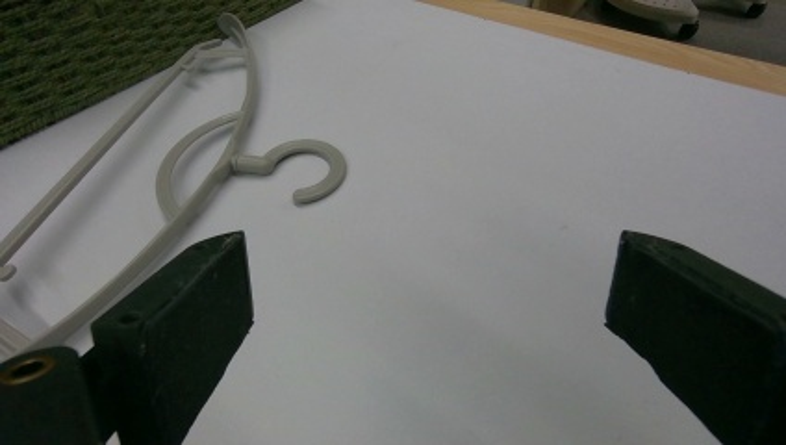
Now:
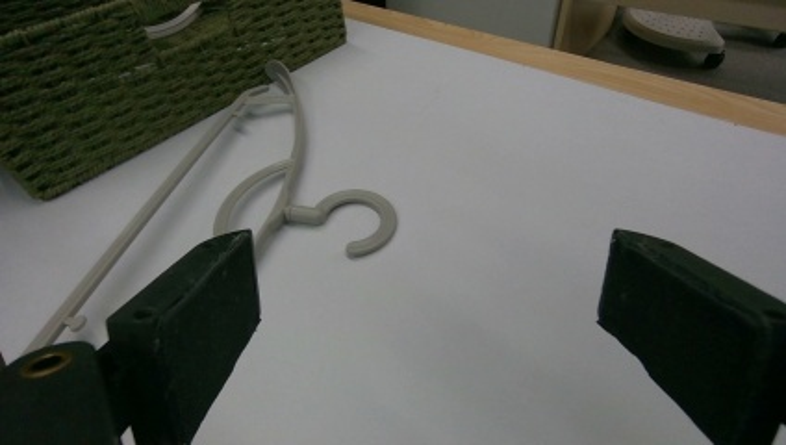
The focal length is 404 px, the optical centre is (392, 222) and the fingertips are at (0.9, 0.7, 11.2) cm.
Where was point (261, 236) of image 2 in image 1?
[206, 186]
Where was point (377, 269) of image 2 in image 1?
[326, 219]
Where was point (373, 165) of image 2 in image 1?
[326, 116]
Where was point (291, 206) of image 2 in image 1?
[238, 156]
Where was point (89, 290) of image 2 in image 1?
[18, 241]
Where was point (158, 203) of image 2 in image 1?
[97, 154]
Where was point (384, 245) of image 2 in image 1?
[333, 192]
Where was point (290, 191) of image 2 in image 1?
[238, 142]
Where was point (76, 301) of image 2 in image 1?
[5, 250]
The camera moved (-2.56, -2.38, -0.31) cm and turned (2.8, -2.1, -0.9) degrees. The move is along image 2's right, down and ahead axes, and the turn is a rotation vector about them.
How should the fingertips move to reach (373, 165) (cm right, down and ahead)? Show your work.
In image 1: (326, 116)
Lens distortion: small
With the camera's turn undone = (326, 116) rotated by (-2.8, 2.1, 0.9) degrees = (343, 136)
Shift in x = 343 - 373 = -30 px
Pixels from centre = 343 - 392 = -49 px
Depth = (focal length * move right - pixels from centre * move ahead) / shift = (404 * (-2.56) - (-49) * (-0.31)) / (-30) = (-1034.24 - 15.19) / (-30) = -1049.43 / (-30) = 35.0 cm
Right of the camera = (x - centre x) * depth / focal length = (373 - 392) * 35.0 / 404 = -1.6 cm
Down from the camera = (y - centre y) * depth / focal length = (165 - 222) * 35.0 / 404 = -4.9 cm
From the fingertips = (right, down, depth) - fingertips = (-1.6, -4.9, 35.0) - (0.9, 0.7, 11.2) = (-2.5, -5.6, 23.8) cm
If I closed now, would that point be between the fingertips? no
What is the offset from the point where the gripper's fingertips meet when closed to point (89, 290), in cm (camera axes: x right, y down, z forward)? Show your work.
In image 1: (18, 241)
Lens distortion: small
With the camera's turn undone = (18, 241) rotated by (-2.8, 2.1, 0.9) degrees = (43, 254)
Shift in x = 43 - 89 = -46 px
Pixels from centre = 43 - 392 = -349 px
Depth = (focal length * move right - pixels from centre * move ahead) / shift = (404 * (-2.56) - (-349) * (-0.31)) / (-46) = (-1034.24 - 108.19) / (-46) = -1142.43 / (-46) = 24.8 cm
Right of the camera ~ -18.8 cm
Down from the camera ~ 4.2 cm
From the fingertips = (right, down, depth) - fingertips = (-18.8, 4.2, 24.8) - (0.9, 0.7, 11.2) = (-19.7, 3.5, 13.6) cm
If I closed now, would that point be between the fingertips? no
